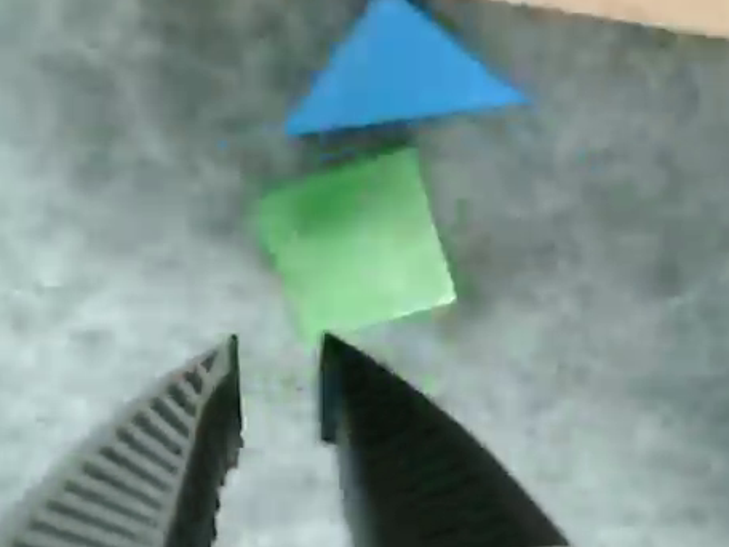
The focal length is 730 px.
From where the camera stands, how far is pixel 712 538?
195 mm

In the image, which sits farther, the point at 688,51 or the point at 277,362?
the point at 277,362

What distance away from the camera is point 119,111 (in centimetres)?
15.2

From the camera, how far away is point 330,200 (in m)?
0.15

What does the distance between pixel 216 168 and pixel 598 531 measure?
0.434 ft

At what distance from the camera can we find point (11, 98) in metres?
0.15

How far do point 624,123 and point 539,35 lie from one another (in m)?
0.02

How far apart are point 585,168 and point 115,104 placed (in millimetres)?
98

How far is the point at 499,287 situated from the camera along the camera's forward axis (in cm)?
16.4

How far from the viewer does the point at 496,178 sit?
0.15m

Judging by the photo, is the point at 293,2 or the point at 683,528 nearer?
the point at 293,2

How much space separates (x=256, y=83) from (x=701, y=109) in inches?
3.41

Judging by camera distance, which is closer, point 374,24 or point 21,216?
point 374,24

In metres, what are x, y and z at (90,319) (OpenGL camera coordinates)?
(-0.067, -0.011, -0.174)

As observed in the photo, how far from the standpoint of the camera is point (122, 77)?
0.15 m

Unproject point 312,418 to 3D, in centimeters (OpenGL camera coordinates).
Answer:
(-1.3, -3.6, -18.0)

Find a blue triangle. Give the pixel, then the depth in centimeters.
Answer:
(400, 67), 14.0 centimeters

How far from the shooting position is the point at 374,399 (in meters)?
0.12

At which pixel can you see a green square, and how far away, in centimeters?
(357, 247), 15.2 centimeters
